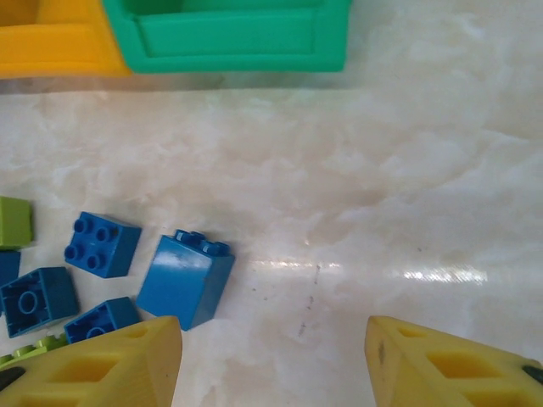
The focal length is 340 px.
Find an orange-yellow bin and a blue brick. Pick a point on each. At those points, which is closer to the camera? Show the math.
Orange-yellow bin: pixel (49, 37), depth ≈ 18.9 cm
Blue brick: pixel (191, 267), depth ≈ 16.3 cm
Depths: 16.3 < 18.9
Closer to the camera: blue brick
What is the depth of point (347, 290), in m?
0.174
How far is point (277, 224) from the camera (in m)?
0.187
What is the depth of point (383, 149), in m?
0.179
